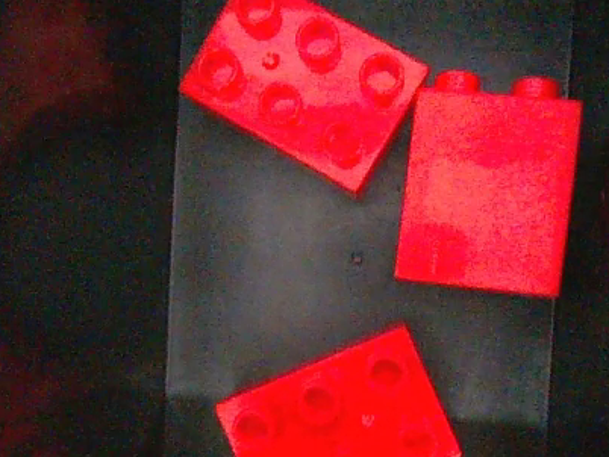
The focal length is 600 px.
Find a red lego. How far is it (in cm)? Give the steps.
Position in the image: (300, 77)
Edge pixels: (213, 28), (393, 131)
Size in the image = √((393 − 213)² + (131 − 28)²) = 207 px
Real size ≈ 4.7 cm
Distance from the camera = focal length × real size / size in the image = 600 × 4.7 / 207 = 13.6 cm
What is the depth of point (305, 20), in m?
0.130
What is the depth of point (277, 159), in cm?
15.2
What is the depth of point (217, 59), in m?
0.133
